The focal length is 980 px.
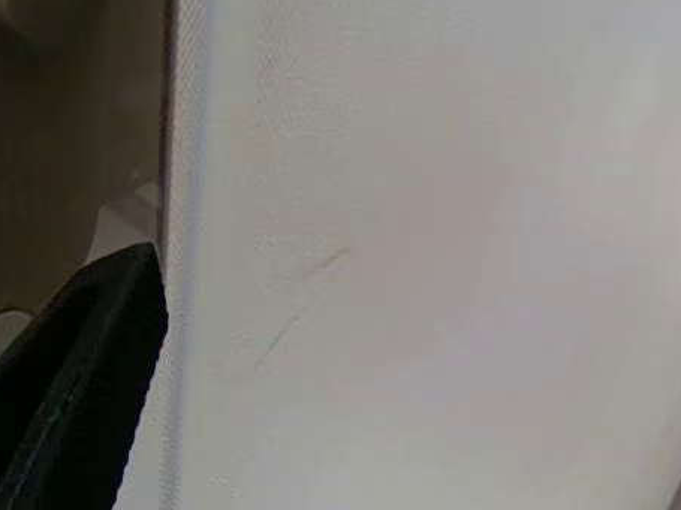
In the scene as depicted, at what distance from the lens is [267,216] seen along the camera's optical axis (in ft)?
0.79

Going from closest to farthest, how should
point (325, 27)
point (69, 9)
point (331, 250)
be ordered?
point (69, 9) < point (325, 27) < point (331, 250)

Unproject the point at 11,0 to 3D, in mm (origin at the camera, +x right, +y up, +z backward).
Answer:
(-41, 32, -130)

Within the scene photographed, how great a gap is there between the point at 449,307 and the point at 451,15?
122 mm

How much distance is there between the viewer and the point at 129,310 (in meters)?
0.12

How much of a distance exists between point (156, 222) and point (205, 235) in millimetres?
41

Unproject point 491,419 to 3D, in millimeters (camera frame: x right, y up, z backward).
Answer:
(71, -77, -444)

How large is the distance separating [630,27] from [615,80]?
2.1cm

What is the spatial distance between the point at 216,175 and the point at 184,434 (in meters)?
0.08

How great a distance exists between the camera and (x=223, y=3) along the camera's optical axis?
7.78 inches

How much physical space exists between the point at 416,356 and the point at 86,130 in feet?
0.68

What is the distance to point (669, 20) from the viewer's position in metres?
0.39

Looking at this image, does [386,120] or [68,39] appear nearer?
[68,39]

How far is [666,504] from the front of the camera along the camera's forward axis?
3.570 ft

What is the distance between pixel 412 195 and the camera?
29.1 cm

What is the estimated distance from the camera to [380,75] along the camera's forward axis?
0.25 m

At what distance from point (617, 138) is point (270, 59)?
9.21 inches

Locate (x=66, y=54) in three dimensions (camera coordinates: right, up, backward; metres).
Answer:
(-0.040, 0.030, -0.152)

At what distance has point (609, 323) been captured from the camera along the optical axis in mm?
526

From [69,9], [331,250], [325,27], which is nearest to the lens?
[69,9]

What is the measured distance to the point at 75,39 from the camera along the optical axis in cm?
15.0

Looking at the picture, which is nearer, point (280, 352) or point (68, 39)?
point (68, 39)
